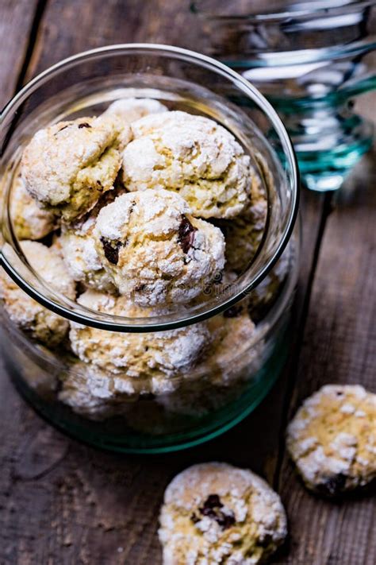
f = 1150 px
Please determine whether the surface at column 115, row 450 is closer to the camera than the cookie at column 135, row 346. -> Nope
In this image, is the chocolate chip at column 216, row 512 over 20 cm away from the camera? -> Yep
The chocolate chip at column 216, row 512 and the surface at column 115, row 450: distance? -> 4.6 cm
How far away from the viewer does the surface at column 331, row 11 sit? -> 45.7 cm
